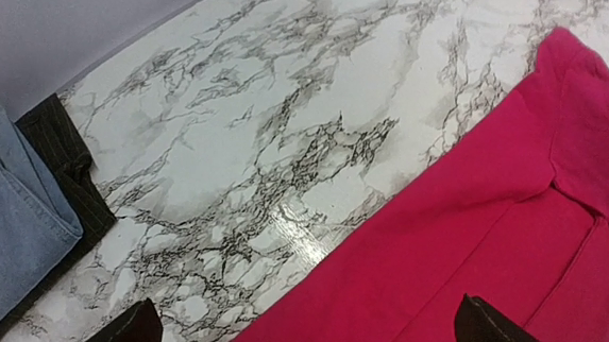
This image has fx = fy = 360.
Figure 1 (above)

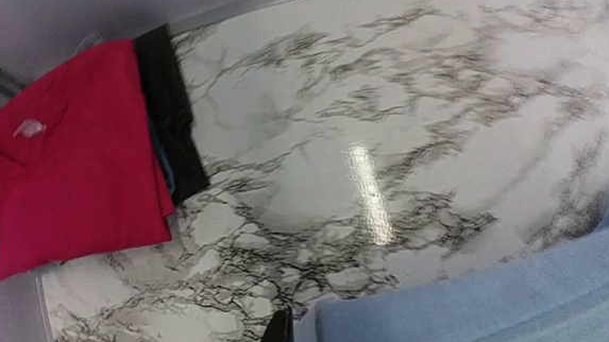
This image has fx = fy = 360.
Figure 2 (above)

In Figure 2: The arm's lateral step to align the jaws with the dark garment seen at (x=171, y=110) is 0.146 m left.
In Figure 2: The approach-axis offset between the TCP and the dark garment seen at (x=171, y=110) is 0.286 m.
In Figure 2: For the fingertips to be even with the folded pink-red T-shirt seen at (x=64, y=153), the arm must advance 0.219 m.
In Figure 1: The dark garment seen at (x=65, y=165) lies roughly 0.326 m from the fingertips.
